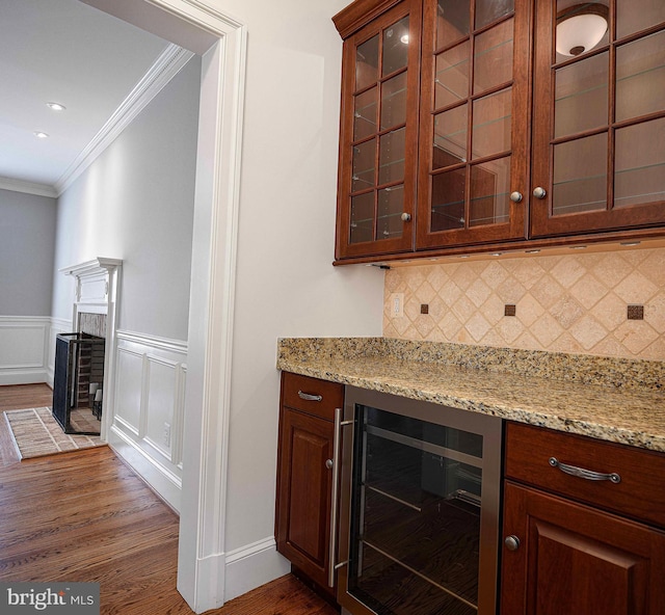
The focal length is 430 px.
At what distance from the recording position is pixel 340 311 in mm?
2043

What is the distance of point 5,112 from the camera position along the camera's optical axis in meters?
3.77

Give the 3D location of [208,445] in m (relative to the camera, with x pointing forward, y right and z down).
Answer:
(1.61, -0.46, 0.51)

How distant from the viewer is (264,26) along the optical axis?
5.75 feet

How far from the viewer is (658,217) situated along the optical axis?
1.12m

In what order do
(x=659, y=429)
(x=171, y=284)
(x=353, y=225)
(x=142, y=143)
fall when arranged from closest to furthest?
1. (x=659, y=429)
2. (x=353, y=225)
3. (x=171, y=284)
4. (x=142, y=143)

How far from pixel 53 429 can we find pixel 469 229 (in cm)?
395

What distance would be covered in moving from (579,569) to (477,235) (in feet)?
3.26

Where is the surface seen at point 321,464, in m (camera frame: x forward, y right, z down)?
(1.59, -0.04, 0.58)

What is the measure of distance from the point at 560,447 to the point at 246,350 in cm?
114

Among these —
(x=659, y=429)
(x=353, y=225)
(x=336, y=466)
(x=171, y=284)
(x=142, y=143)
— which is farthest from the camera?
(x=142, y=143)

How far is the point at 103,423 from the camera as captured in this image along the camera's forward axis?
355 centimetres

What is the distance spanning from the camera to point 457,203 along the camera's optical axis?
1.57m

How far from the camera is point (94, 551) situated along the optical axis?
1.99m

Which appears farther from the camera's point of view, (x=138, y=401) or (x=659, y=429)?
(x=138, y=401)

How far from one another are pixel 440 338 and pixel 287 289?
0.73 m

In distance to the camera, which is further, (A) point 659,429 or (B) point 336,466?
(B) point 336,466

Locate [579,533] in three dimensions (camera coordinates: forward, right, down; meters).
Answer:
(0.94, 0.54, 0.49)

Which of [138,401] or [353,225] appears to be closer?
[353,225]

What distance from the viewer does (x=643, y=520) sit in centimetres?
85

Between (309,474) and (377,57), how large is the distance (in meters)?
1.76

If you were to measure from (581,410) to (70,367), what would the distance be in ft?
13.4

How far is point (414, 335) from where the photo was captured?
6.84ft
